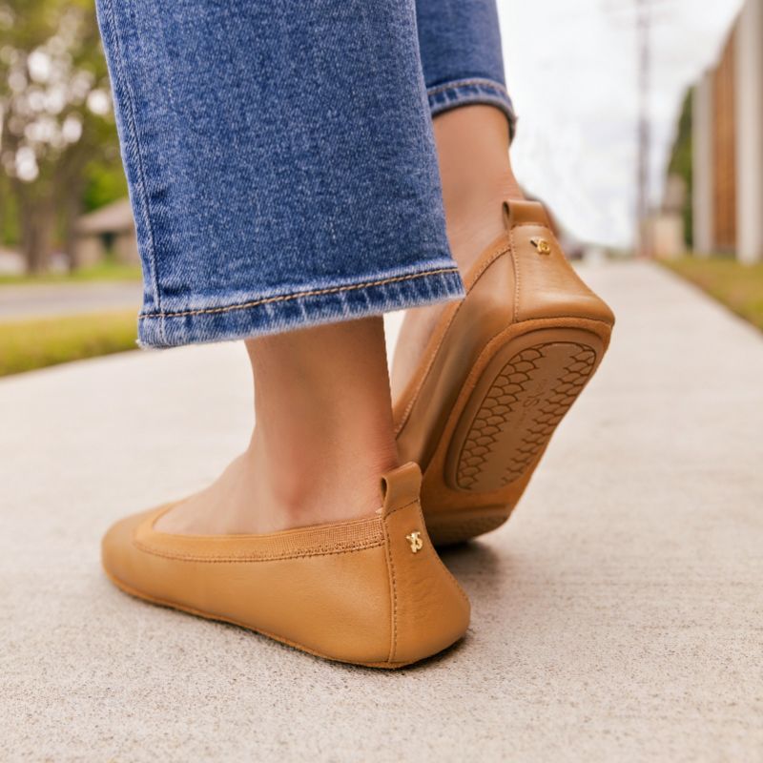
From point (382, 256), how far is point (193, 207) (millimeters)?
roughly 95 mm

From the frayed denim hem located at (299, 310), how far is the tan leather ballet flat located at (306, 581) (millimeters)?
roughly 154 mm

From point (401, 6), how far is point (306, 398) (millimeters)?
roughly 206 mm

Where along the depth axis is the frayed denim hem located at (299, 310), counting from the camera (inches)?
roughly 25.1 in

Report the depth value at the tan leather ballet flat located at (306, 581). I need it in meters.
roughly 0.701 m

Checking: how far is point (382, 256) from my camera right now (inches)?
roughly 25.4 in

